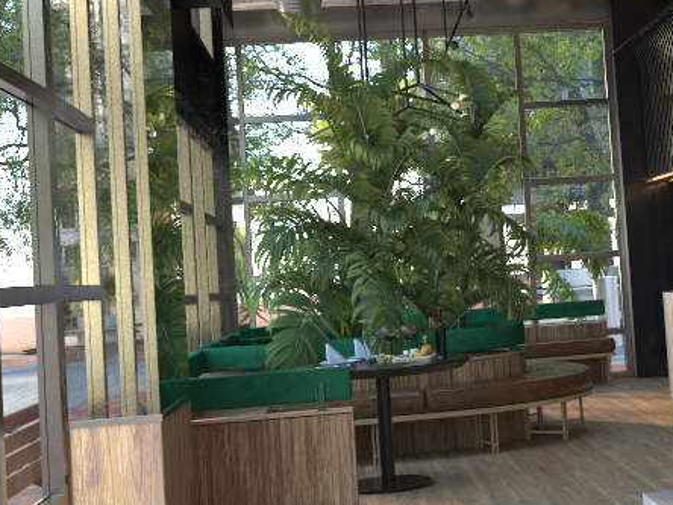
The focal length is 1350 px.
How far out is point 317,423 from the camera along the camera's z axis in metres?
6.81

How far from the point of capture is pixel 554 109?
46.1ft

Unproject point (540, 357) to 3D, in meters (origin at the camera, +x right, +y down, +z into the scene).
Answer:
(2.03, 1.05, 13.38)

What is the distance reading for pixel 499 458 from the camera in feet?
29.6

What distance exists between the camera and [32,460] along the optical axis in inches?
216

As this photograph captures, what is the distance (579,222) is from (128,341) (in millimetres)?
8914

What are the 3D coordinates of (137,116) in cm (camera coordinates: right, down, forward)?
(-83, -58, 584)

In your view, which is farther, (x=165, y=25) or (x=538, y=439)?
(x=538, y=439)

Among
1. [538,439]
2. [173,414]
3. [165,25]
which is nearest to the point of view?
[173,414]

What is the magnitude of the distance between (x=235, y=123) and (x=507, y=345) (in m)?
2.71

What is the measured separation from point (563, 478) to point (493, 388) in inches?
53.1

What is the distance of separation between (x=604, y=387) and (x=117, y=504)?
8.13m

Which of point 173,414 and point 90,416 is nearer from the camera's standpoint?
point 90,416

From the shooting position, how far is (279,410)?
362 inches

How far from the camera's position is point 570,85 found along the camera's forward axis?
14067 mm

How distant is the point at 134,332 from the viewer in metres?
5.83

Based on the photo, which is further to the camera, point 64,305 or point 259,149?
point 259,149

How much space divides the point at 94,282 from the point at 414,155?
4.82 m

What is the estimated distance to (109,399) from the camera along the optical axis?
5827 mm

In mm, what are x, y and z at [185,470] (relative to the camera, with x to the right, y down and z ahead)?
(-682, 1009, 6512)

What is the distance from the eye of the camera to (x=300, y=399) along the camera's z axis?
685cm

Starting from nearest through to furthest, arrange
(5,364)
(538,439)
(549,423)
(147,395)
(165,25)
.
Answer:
(5,364)
(147,395)
(165,25)
(538,439)
(549,423)

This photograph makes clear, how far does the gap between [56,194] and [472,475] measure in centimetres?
365
